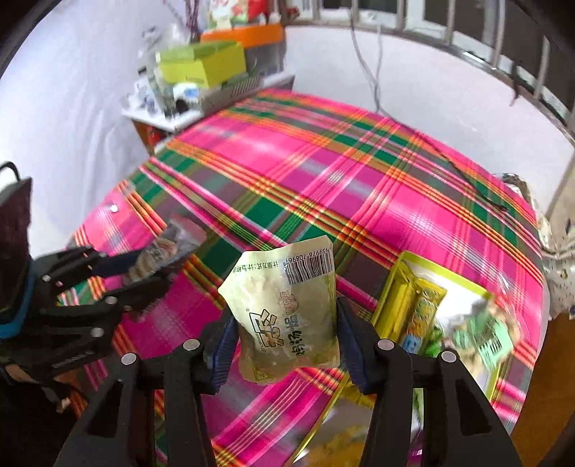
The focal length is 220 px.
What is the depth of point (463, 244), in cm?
22.3
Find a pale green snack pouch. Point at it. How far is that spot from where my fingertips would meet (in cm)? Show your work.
Where the fingertips would meet: pixel (288, 305), depth ≈ 12.9 cm
Pale green snack pouch: pixel (288, 309), depth ≈ 9.5 cm
Forward = object depth - fingertip depth = 9.5 - 12.9 = -3.4 cm
Right of the fingertips ≈ -0.1 cm
Down from the fingertips ≈ -0.8 cm
Total distance = √(forward² + right² + down²) = √((-3.4)² + (-0.1)² + (-0.8)²) = 3.5 cm
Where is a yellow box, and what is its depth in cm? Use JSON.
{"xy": [399, 287], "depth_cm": 17.9}
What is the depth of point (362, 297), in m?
0.20
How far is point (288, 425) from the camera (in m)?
0.14
